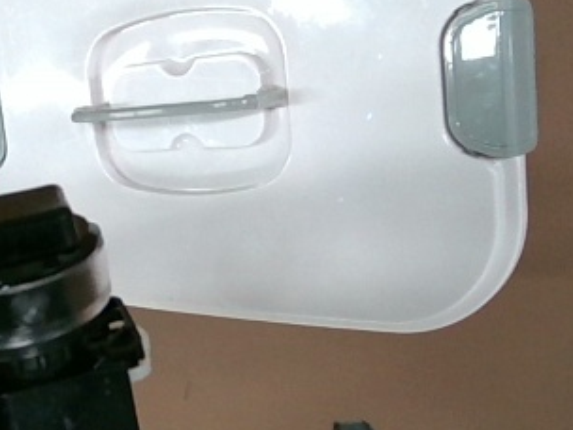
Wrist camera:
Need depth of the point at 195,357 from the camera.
0.613 metres
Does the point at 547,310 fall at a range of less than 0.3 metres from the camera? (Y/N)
N
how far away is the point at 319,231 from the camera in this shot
0.368 metres
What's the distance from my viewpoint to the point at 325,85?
0.346 metres
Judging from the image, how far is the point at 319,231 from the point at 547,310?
0.194 metres
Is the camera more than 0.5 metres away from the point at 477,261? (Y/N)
N
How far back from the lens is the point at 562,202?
0.469 metres
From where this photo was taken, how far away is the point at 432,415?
0.536 metres
